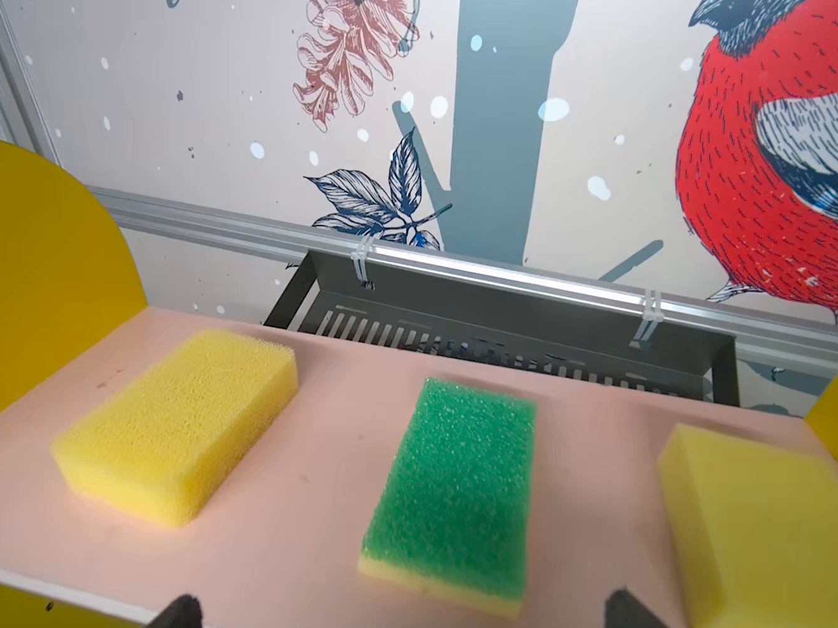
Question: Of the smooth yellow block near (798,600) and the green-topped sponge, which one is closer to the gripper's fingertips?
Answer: the green-topped sponge

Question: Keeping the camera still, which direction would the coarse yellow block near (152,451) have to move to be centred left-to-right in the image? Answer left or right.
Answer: right

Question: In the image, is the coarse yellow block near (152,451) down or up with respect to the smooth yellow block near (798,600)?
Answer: up

